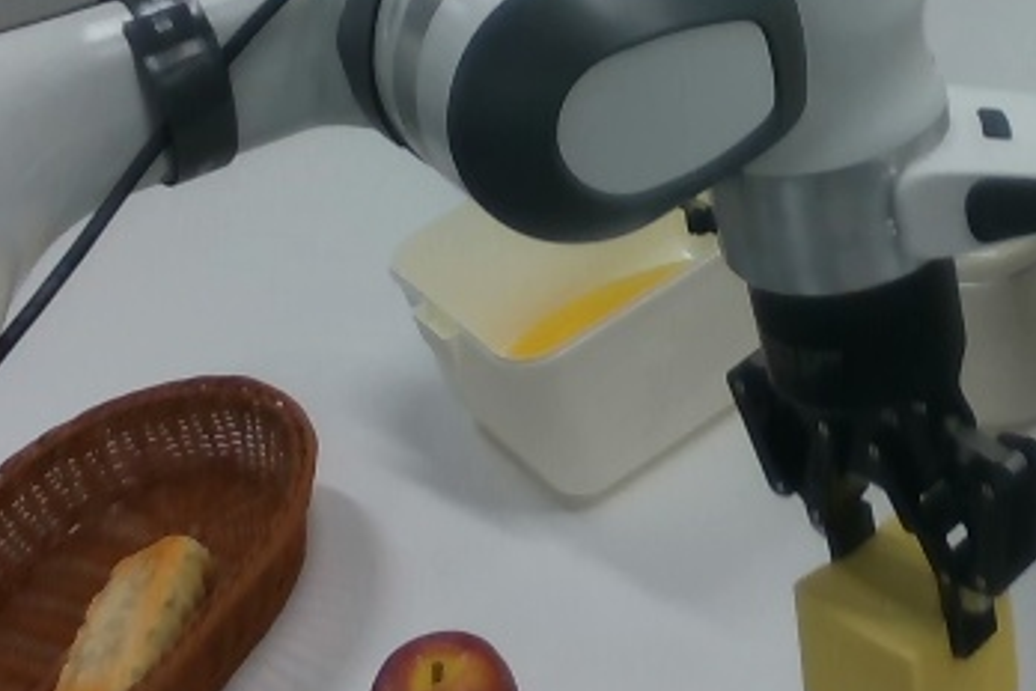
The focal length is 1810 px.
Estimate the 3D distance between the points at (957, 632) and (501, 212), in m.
0.276
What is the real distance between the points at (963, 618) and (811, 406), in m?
0.115
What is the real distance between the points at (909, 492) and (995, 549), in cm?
3.7
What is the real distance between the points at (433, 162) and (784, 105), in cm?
10.8
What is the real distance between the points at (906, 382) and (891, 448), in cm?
3.9
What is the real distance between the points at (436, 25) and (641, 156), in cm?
7.2
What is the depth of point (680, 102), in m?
0.524
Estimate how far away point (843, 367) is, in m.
0.623
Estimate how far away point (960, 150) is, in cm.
59.8
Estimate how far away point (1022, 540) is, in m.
0.661
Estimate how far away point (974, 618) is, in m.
0.681
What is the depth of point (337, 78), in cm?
60.4
